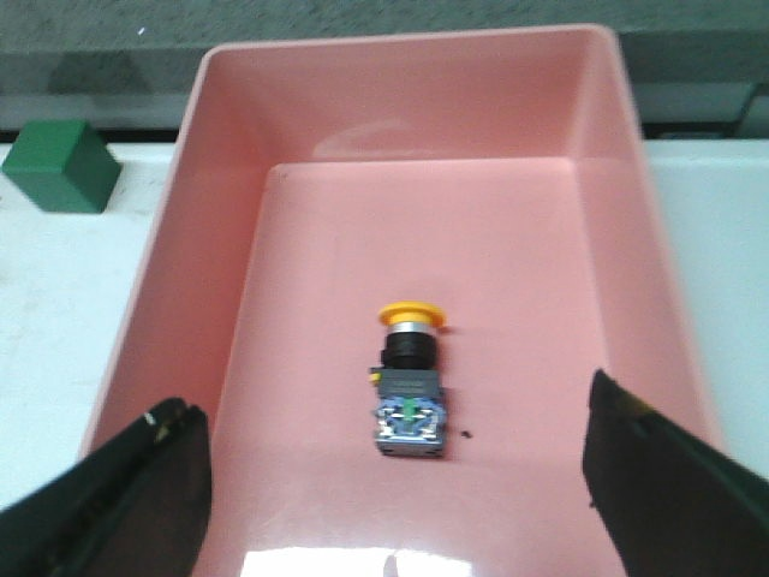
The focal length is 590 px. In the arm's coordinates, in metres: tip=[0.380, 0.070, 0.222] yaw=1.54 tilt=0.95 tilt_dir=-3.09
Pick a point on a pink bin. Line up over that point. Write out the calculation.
Pink bin: pixel (460, 171)
Going straight down, the gripper lands at: (447, 576)
Offset right in the picture ≈ 0.028 m
Offset up in the picture ≈ 0.248 m
Picture right, in the arm's axes = (cos(yaw), sin(yaw)) = (cos(1.54), sin(1.54)) = (0.031, 1.000)
Picture up, in the arm's axes = (-sin(yaw), cos(yaw)) = (-1.000, 0.031)
Move = offset right × picture right + offset up × picture up = 0.028 × (0.031, 1.000) + 0.248 × (-1.000, 0.031) = (-0.247, 0.036) m
Target = tip + move = (0.380, 0.070) + (-0.247, 0.036) = (0.133, 0.106) m
Distance to move = √((-0.247)² + 0.036²) = 0.250 m
Lined up already (within 0.02 m)? 0.250 ≥ 0.02, so no
